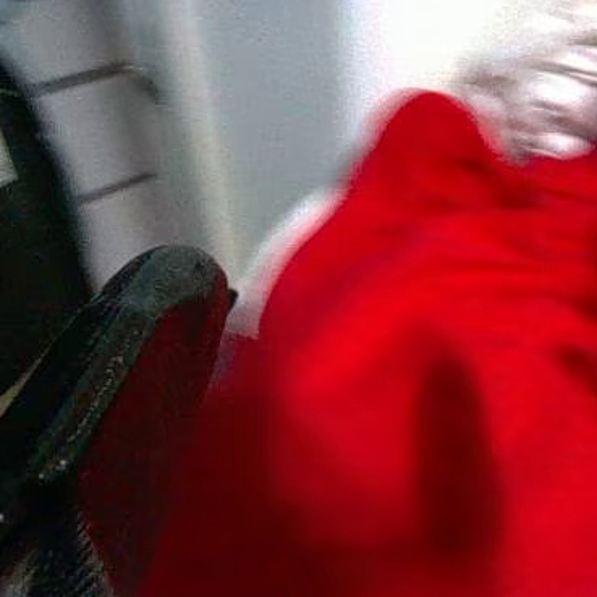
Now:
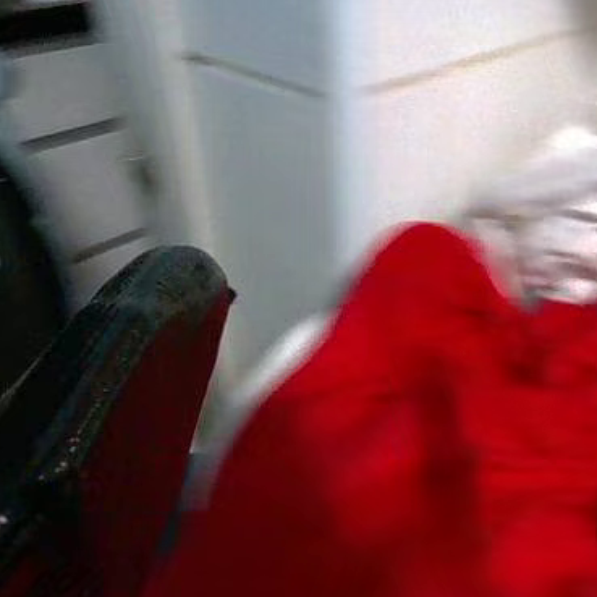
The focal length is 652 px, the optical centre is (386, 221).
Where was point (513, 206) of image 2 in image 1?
[502, 67]
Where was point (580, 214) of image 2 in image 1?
[560, 67]
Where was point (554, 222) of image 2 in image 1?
[537, 76]
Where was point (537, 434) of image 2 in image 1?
[536, 244]
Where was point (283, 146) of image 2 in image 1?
[287, 40]
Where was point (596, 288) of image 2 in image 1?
[577, 139]
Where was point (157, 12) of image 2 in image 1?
out of view
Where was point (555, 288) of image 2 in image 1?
[542, 142]
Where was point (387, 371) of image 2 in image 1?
[401, 212]
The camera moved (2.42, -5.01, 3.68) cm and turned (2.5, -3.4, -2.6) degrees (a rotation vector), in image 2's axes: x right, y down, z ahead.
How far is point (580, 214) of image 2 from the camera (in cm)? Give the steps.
Same point in image 1: (560, 67)
Lens distortion: small
Corrected for the turn = (560, 67) rotated by (-2.5, 3.4, 2.6) degrees = (607, 103)
Parallax in y = 103 - 214 = -111 px
Pixels from centre = 103 - 221 = -118 px
Depth = (focal length * move down - pixels from centre * move ahead) / parallax = (652 * (-5.01) - (-118) * 3.68) / (-111) = (-3266.52 - (-434.24)) / (-111) = -2832.28 / (-111) = 25.5 cm
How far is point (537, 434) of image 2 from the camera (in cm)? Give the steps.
Same point in image 1: (536, 244)
Lens distortion: small
Corrected for the turn = (536, 244) rotated by (-2.5, 3.4, 2.6) degrees = (576, 281)
Parallax in y = 281 - 434 = -153 px
Pixels from centre = 281 - 221 = 60 px
Depth = (focal length * move down - pixels from centre * move ahead) / parallax = (652 * (-5.01) - 60 * 3.68) / (-153) = (-3266.52 - 220.8) / (-153) = -3487.32 / (-153) = 22.8 cm
